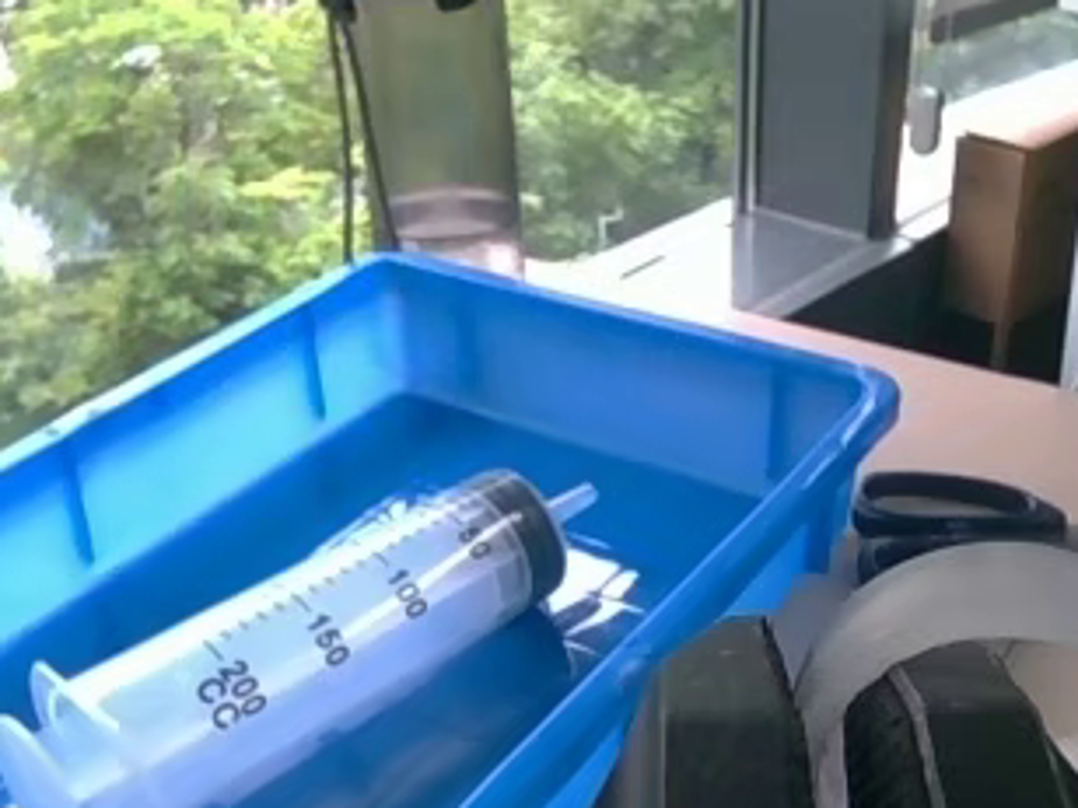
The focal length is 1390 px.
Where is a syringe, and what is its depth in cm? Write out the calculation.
Location: (208, 711)
Edges: (18, 803), (566, 554)
Size in the image = √((566 − 18)² + (803 − 554)²) = 602 px
Real size ≈ 17.4 cm
Depth = focal length × real size / size in the image = 1390 × 17.4 / 602 = 40.2 cm
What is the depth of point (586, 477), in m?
0.537
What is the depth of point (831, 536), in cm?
46.2
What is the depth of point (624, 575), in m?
0.478
